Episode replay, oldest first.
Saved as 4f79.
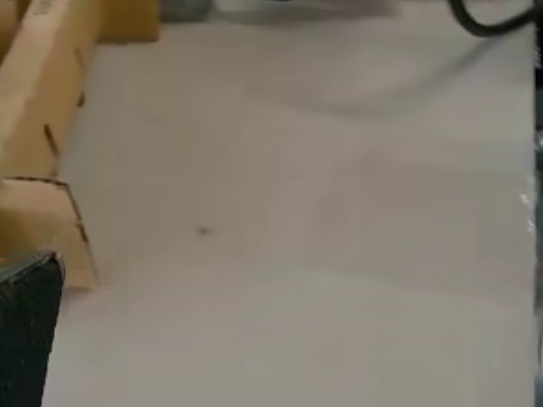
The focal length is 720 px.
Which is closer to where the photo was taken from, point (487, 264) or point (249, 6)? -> Point (487, 264)
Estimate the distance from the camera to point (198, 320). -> About 20.7cm
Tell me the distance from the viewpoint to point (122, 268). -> About 22.1cm
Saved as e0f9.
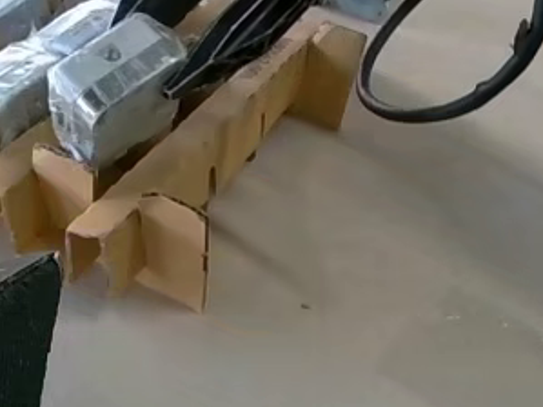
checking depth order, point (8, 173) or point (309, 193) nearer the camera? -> Point (8, 173)
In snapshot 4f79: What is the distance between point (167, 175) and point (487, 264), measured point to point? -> About 11.1cm
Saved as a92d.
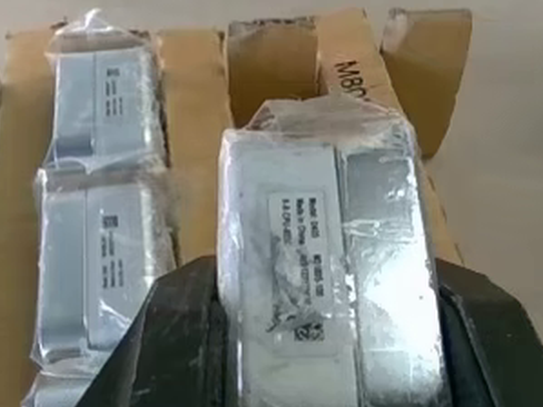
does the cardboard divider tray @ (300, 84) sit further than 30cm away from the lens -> No
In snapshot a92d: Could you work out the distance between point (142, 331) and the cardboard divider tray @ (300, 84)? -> About 13.8cm
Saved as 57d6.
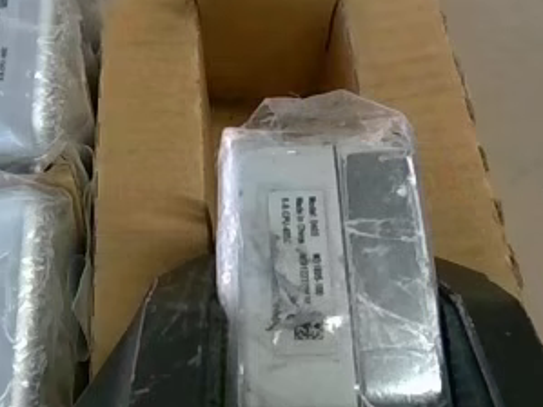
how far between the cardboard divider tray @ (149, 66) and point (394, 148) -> About 5.1cm
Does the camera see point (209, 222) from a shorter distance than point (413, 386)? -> No
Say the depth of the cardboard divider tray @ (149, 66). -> About 11.9cm
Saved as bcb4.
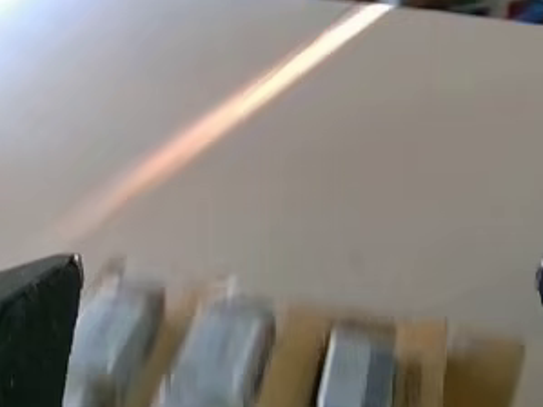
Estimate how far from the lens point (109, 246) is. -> About 36.4cm
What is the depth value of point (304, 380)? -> About 24.4cm
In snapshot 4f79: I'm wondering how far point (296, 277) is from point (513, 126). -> About 11.1cm
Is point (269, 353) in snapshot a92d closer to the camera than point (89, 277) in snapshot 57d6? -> Yes
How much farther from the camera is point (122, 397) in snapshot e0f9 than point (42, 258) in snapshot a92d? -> 7.9cm
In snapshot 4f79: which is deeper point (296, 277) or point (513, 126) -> Point (513, 126)
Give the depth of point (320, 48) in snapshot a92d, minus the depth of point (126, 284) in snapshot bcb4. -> -7.1cm
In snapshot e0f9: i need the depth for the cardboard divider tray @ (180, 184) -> About 26.2cm
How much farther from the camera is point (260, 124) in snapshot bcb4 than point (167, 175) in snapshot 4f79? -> 21.9cm
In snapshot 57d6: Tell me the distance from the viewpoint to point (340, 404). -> About 6.9cm
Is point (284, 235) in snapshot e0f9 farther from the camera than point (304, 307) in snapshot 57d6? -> Yes
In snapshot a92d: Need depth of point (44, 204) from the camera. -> About 14.7cm
